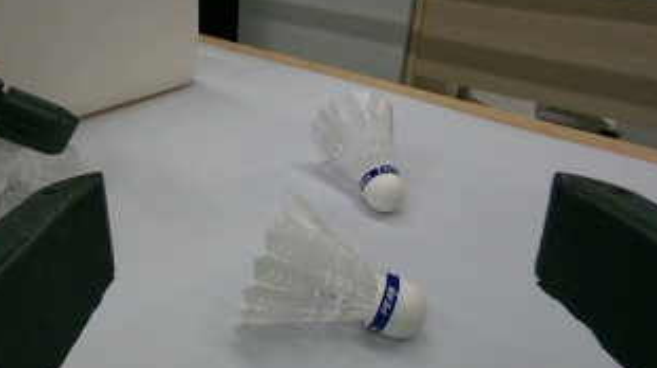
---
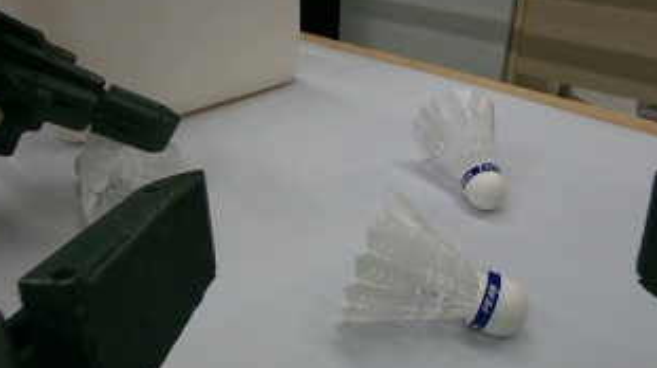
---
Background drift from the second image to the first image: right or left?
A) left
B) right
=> A
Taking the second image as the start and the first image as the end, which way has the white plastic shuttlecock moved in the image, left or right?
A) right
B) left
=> B
